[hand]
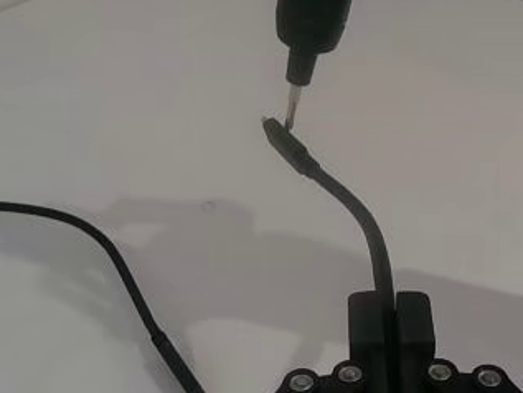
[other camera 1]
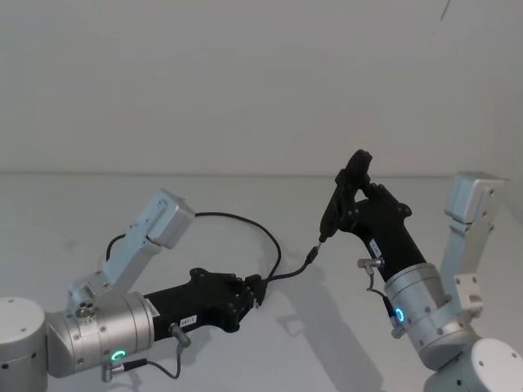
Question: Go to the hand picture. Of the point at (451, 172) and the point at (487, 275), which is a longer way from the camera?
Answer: The point at (451, 172)

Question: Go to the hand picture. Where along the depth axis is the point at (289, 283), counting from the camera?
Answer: 33.7 centimeters

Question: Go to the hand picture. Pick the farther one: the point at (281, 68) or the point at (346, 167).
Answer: The point at (281, 68)

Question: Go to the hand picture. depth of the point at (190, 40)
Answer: 53.1 centimeters

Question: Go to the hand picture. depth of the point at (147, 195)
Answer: 38.8 centimeters

